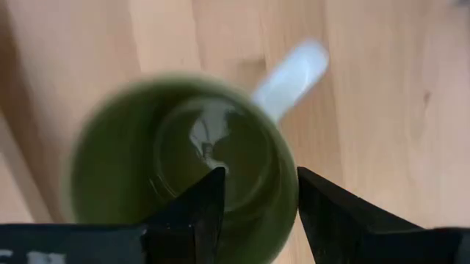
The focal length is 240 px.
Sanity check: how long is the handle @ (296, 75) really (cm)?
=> 6.2 centimeters.
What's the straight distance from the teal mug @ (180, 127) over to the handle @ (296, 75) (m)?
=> 0.093 meters.
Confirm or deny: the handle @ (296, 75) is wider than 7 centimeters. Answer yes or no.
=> No.
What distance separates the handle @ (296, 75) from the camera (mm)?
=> 174 millimeters.
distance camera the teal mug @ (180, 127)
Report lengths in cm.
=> 17.1 centimeters.
